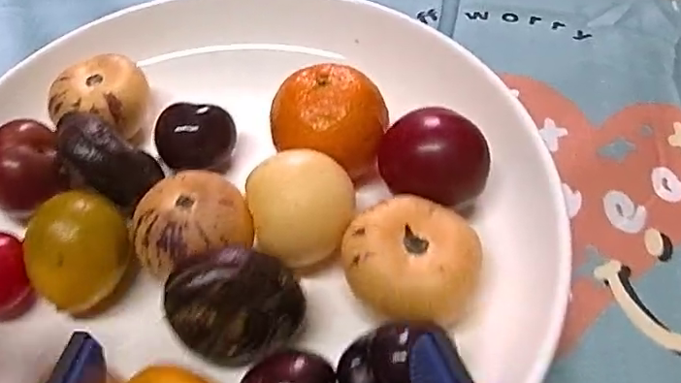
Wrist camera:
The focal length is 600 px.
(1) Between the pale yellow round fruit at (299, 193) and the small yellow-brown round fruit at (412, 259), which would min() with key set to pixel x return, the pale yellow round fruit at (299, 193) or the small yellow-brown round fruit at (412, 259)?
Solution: the pale yellow round fruit
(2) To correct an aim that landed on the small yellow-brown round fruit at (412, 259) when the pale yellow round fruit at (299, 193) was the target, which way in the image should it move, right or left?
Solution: left
